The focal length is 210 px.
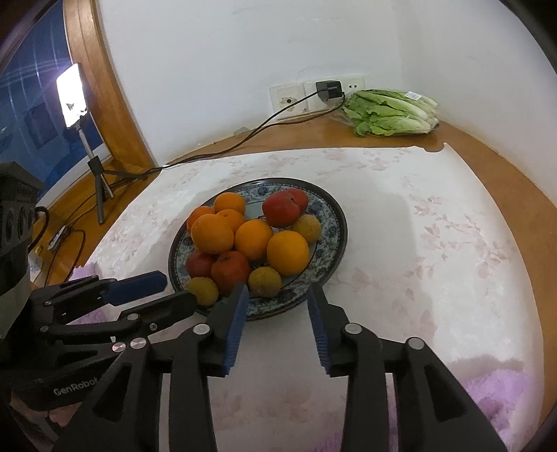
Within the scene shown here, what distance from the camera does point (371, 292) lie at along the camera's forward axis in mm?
152

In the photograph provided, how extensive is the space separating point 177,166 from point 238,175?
8.36 inches

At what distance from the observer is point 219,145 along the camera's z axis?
1.526 ft

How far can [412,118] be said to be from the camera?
29.9 cm

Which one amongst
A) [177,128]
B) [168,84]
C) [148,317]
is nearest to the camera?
[148,317]

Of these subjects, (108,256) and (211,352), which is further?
(108,256)

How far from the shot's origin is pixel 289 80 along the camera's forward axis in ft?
1.401

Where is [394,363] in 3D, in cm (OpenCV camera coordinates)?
(4.3, 4.8, 6.1)

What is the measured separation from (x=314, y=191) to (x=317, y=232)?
0.216ft

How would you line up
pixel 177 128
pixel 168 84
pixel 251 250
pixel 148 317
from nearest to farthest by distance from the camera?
pixel 148 317 < pixel 251 250 < pixel 168 84 < pixel 177 128

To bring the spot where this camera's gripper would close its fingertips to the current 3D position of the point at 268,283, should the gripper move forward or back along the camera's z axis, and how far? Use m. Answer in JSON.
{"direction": "forward", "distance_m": 0.023}

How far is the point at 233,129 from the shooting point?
48.2 centimetres

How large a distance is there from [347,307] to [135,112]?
1.854ft

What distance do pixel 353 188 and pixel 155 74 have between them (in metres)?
0.488

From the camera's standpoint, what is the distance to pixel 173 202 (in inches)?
12.23

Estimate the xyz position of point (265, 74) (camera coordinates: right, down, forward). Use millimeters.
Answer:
(-32, -378, 408)

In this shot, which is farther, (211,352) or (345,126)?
(345,126)

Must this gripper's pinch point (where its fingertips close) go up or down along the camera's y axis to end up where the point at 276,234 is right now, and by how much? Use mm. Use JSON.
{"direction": "up", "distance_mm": 36}

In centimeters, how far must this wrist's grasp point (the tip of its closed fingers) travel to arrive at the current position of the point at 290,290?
3.4

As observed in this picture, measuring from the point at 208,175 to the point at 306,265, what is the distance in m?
0.260

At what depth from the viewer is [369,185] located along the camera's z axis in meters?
0.239

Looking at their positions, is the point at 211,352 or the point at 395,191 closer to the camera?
the point at 211,352

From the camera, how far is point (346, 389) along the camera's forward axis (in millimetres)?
107

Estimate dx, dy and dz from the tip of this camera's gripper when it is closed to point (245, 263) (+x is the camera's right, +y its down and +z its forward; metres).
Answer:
(-0.027, -0.014, 0.033)

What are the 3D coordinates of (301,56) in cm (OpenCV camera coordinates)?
(5.4, -43.2, 39.0)

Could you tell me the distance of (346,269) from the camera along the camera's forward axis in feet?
0.560

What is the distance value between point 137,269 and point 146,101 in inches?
15.88
